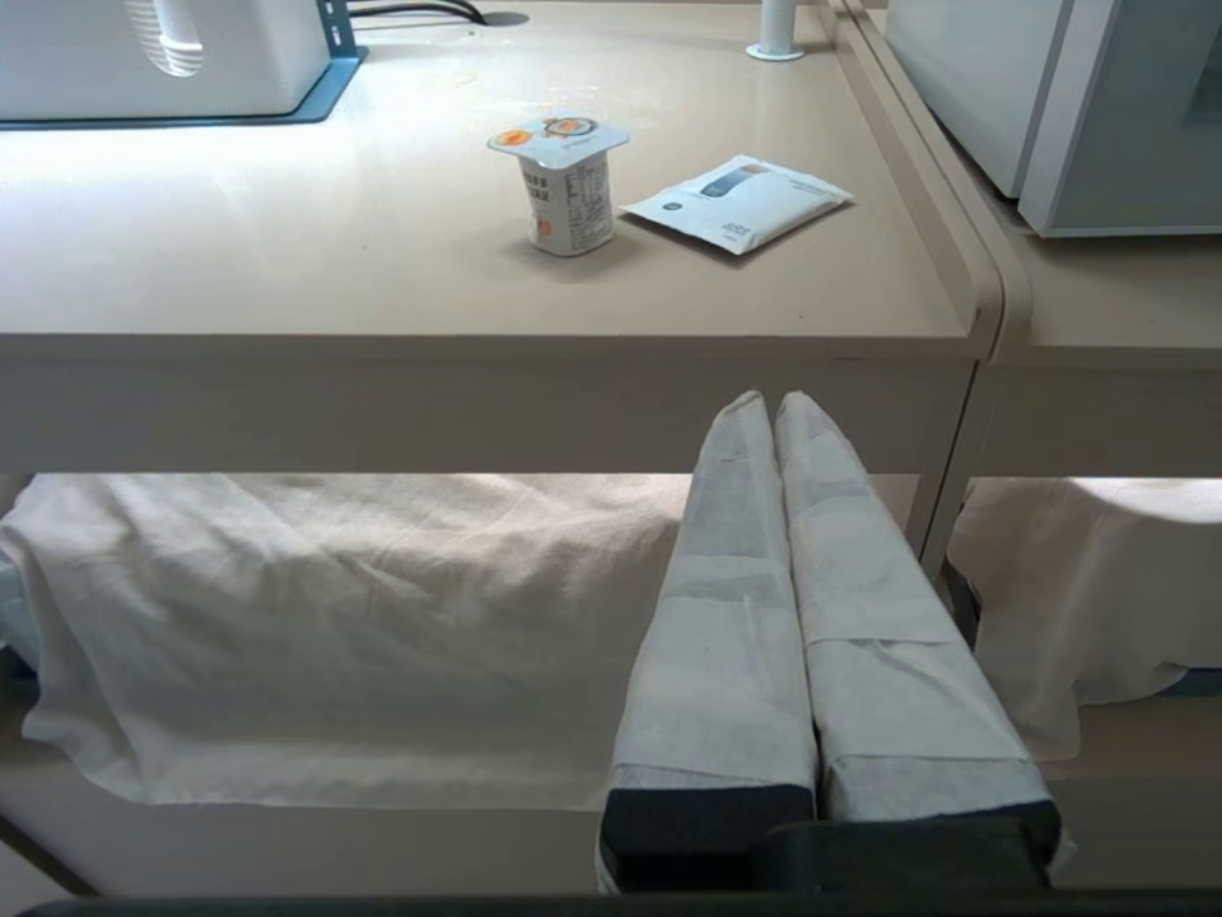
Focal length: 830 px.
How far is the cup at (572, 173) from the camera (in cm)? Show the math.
True size ≈ 7.8 cm
Edges: (546, 116), (605, 244)
Size in pixels = √((605 − 546)² + (244 − 116)²) = 141 px
Depth = focal length × true size / size in pixels = 830 × 7.8 / 141 = 45.9 cm
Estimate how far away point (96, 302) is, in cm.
44.0
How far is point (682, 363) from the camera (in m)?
0.43
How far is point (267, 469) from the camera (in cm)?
48.2
